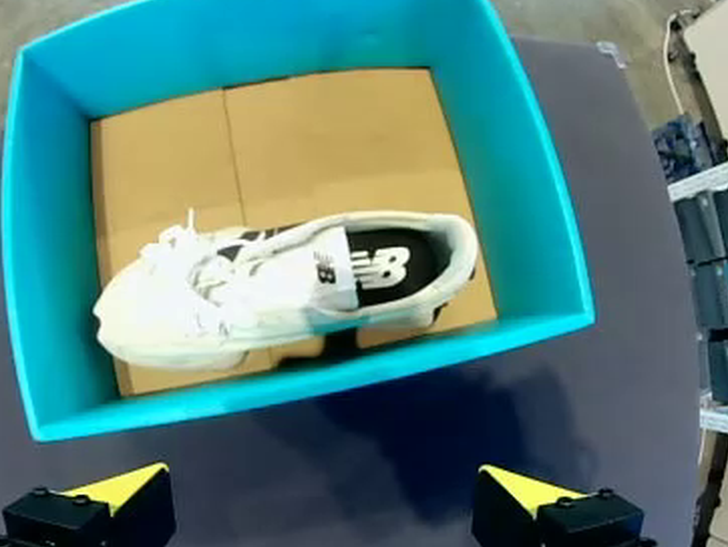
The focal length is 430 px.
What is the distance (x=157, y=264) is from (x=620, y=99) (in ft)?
1.908

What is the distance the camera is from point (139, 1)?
23.6cm

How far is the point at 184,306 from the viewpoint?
0.865 feet

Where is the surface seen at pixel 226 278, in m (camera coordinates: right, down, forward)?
(-0.091, 0.002, 0.270)

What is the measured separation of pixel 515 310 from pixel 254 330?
0.217 meters

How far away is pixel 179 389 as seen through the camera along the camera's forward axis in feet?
1.069

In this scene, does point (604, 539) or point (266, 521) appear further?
point (266, 521)

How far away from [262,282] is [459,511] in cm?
29.2

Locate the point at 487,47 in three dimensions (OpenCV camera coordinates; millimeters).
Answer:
(101, -182, 295)

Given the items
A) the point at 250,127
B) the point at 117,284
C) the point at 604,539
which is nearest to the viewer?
the point at 604,539

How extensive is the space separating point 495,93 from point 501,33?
0.051 meters

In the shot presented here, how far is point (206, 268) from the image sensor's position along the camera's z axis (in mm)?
271

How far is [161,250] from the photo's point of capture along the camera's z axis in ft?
0.852

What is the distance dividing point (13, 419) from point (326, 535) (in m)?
0.342

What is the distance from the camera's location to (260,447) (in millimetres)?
340

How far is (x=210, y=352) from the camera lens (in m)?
0.279

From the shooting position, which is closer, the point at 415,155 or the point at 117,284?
the point at 117,284

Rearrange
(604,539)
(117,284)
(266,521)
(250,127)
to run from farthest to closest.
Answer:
(250,127) > (266,521) > (117,284) > (604,539)

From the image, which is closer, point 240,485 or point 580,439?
point 240,485

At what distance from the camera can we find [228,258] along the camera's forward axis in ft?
0.903

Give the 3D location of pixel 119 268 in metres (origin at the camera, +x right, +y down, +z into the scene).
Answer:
(-0.219, -0.009, 0.337)

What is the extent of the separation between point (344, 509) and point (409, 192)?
11.79 inches

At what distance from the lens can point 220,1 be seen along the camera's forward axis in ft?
0.867
